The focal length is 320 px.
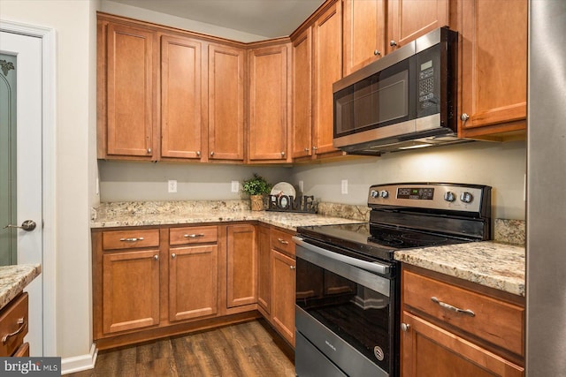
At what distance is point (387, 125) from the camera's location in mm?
1669

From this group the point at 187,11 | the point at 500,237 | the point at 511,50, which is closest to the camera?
the point at 511,50

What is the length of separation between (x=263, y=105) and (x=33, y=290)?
215 centimetres

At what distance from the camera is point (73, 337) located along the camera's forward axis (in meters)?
2.10

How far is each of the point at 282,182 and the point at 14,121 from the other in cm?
219

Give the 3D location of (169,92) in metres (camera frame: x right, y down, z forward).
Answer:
(-0.94, -0.80, 2.69)

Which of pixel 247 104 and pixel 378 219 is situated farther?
pixel 247 104

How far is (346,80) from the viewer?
6.61 feet

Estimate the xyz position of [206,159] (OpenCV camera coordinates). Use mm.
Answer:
(-674, -257, 2848)

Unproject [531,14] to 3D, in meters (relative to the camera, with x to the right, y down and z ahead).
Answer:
(0.47, -0.33, 0.62)

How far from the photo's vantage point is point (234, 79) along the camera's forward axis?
2.93 metres

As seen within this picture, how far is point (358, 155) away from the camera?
2252 mm

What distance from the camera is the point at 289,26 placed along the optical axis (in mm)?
3289

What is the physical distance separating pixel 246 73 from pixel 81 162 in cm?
158

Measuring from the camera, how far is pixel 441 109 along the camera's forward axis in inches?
54.9

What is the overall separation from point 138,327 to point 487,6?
275 centimetres

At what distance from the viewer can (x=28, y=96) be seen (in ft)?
6.35

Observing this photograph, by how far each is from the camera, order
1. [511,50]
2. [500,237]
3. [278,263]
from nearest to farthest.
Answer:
[511,50], [500,237], [278,263]

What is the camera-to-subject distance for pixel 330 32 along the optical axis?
2.30 metres

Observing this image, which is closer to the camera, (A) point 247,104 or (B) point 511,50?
(B) point 511,50

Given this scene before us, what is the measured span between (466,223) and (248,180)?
216cm

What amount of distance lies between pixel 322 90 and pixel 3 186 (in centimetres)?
210

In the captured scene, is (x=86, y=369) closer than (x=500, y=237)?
No
